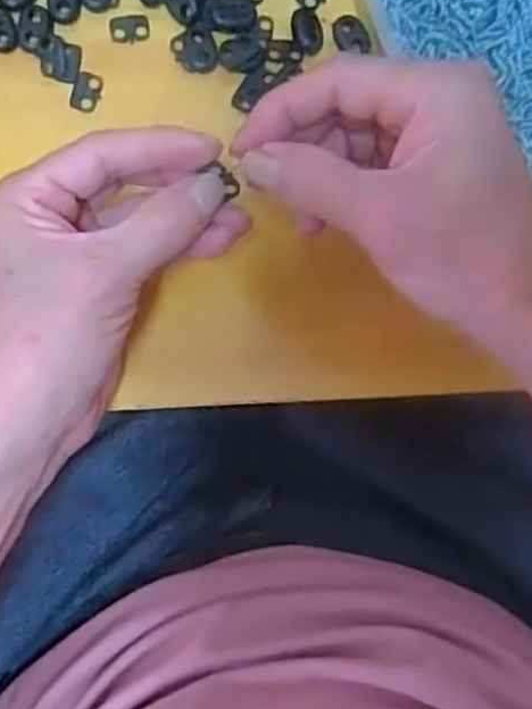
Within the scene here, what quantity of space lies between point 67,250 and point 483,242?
145 millimetres

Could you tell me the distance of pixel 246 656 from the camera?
301mm

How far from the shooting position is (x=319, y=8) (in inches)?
15.14

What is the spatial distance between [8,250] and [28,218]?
1.4 centimetres

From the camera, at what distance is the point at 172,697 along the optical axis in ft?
0.941

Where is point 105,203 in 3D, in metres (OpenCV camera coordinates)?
(-0.067, -0.062, 0.324)

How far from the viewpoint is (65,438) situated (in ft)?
0.977

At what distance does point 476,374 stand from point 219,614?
0.552ft

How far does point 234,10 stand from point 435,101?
14.6 centimetres

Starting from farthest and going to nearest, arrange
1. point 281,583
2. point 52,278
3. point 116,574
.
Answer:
1. point 116,574
2. point 281,583
3. point 52,278

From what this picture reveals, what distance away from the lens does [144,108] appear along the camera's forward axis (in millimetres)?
364

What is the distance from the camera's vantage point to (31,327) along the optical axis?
272 mm

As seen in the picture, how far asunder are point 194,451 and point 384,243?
175 mm

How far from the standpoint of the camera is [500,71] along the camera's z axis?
38.0 cm

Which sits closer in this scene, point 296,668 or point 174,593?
point 296,668

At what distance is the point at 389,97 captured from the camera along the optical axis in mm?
276

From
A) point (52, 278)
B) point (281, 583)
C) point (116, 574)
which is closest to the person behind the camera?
point (52, 278)

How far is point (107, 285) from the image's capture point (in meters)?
0.275

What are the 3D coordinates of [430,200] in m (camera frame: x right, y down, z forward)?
(0.054, -0.051, 0.269)

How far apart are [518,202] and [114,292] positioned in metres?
0.142

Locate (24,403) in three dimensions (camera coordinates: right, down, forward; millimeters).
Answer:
(-87, 18, 275)

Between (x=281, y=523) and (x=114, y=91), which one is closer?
(x=114, y=91)

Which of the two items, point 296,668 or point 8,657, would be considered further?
point 8,657
